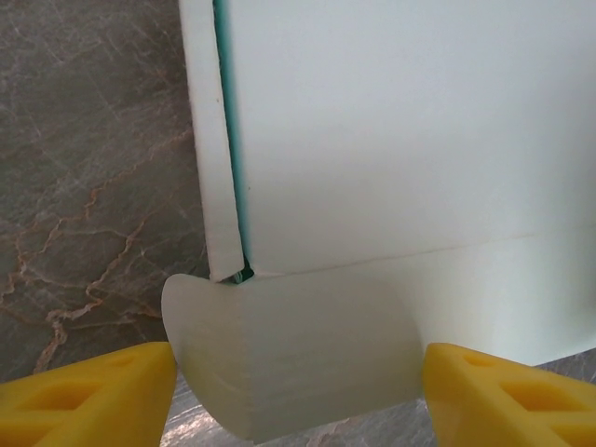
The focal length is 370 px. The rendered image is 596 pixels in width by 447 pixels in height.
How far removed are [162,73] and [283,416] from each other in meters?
0.099

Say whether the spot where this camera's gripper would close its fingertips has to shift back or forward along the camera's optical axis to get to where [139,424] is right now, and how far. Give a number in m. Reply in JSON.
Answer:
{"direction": "back", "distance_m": 0.018}

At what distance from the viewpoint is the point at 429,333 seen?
0.093m

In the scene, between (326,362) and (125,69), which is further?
(125,69)

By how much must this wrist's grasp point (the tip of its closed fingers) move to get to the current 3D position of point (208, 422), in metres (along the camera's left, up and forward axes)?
(0.029, -0.029, 0.024)

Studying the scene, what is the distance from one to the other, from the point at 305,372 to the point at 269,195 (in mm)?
41

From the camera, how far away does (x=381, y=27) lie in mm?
87

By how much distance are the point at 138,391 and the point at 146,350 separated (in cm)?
1.1

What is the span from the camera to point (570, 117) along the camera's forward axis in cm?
10.6

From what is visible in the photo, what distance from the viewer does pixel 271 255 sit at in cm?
7.9

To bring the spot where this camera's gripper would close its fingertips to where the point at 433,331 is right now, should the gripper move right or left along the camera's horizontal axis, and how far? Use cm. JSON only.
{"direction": "right", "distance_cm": 3.5}

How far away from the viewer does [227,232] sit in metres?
0.078

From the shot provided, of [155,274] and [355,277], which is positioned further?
[155,274]

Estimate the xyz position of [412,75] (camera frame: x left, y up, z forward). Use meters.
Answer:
(-0.029, 0.037, 0.090)

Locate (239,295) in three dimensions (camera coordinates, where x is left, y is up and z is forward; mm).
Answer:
(11, -15, 78)

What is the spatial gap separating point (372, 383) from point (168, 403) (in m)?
0.052

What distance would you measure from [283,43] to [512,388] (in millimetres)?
85

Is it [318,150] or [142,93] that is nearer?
[318,150]

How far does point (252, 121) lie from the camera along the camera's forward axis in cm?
7.8

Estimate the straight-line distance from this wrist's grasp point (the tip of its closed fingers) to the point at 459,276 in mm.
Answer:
47

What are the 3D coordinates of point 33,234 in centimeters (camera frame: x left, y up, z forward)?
(7.2, -0.3, 10.0)

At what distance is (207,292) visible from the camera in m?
0.086

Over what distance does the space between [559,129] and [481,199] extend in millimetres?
35

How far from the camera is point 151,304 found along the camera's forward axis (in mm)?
110

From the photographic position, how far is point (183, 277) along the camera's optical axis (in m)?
0.107
